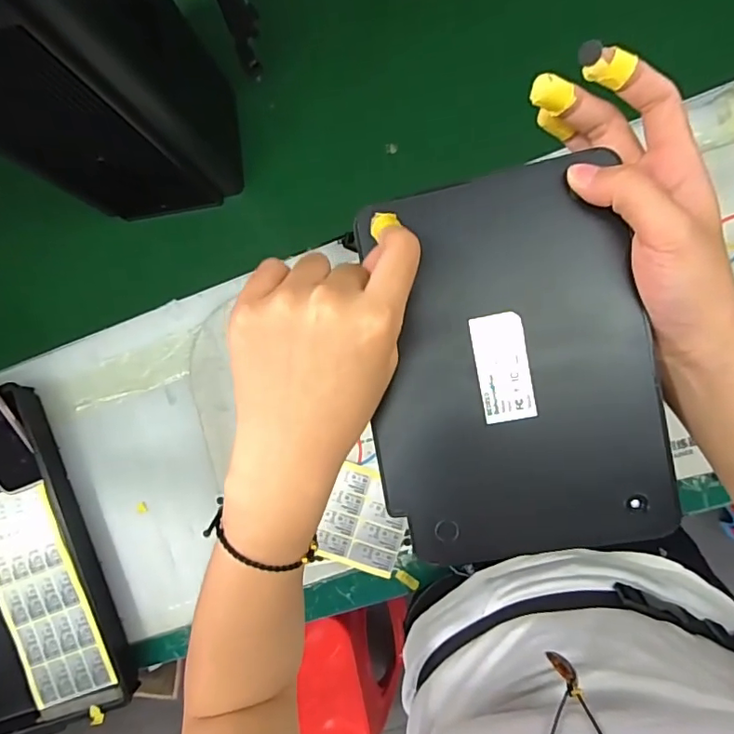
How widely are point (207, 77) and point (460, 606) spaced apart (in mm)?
604

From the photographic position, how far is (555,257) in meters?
0.268

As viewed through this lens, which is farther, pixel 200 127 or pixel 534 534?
pixel 200 127

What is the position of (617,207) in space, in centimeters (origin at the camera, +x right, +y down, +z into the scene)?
(11.5, -7.1, 25.6)

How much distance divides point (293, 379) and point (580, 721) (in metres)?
0.214

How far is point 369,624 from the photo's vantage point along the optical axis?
3.312 feet

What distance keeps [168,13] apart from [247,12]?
0.085 meters

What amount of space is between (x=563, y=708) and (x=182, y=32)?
0.645m

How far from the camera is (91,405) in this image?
657mm

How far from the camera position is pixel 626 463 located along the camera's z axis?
0.263 metres

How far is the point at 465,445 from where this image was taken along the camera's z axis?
273mm

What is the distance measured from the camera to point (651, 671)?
313mm

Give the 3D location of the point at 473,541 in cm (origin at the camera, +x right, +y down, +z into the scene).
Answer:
(5.5, 9.2, 26.8)

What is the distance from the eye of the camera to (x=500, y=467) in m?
0.270

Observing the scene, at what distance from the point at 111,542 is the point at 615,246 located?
0.664 meters

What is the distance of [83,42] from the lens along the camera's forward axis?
16.12 inches

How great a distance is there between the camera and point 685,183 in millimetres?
260

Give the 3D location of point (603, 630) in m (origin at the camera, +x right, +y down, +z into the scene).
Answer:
(0.162, 0.182, 0.351)

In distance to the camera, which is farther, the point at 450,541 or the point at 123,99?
the point at 123,99

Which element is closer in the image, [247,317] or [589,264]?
[247,317]

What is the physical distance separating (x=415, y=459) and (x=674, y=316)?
13.9cm

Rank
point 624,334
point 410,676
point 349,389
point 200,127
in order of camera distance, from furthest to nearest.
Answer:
1. point 200,127
2. point 410,676
3. point 624,334
4. point 349,389

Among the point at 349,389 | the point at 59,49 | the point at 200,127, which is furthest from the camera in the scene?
the point at 200,127
